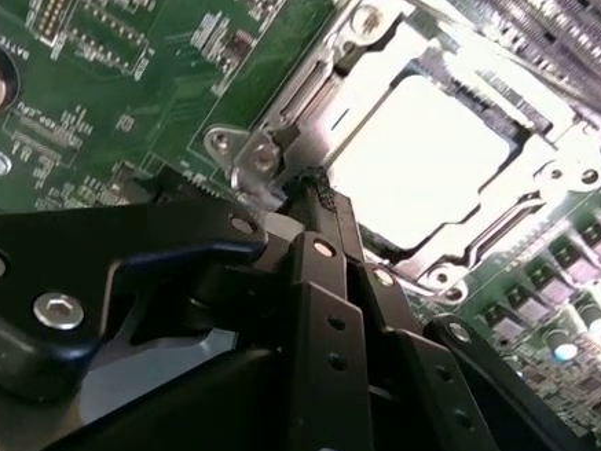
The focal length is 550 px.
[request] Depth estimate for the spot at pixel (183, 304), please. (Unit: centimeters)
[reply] 10.9 centimeters.
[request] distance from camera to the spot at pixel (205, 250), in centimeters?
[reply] Its depth is about 10.4 centimeters.
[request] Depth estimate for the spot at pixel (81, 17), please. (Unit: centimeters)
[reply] Depth: 14.2 centimeters.
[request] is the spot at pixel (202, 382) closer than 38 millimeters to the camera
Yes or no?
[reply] No.
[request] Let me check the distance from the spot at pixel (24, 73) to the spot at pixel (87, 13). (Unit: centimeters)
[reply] It comes to 2.7 centimeters.
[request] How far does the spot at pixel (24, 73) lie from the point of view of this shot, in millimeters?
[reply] About 150 millimeters from the camera.
